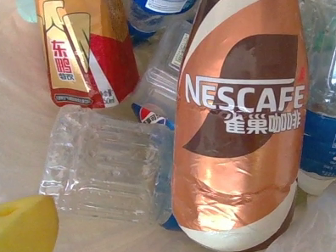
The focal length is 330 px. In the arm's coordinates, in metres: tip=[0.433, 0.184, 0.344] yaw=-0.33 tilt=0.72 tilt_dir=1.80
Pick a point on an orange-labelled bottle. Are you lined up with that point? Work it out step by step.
Orange-labelled bottle: at (81, 42)
Spot straight below the gripper: (242, 192)
Error right in the picture ≈ -0.114 m
Error up in the picture ≈ 0.080 m
Picture right, in the arm's axes = (cos(yaw), sin(yaw)) = (cos(-0.33), sin(-0.33)) = (0.946, -0.324)
Picture up, in the arm's axes = (-sin(yaw), cos(yaw)) = (0.324, 0.946)
Move = error right · picture right + error up · picture up = -0.114 · (0.946, -0.324) + 0.080 · (0.324, 0.946) = (-0.082, 0.113) m
New position = tip + move = (0.433, 0.184) + (-0.082, 0.113) = (0.351, 0.297) m
Distance to move = √((-0.082)² + 0.113²) = 0.140 m
Lined up (within 0.02 m)? 0.140 ≥ 0.02, so no
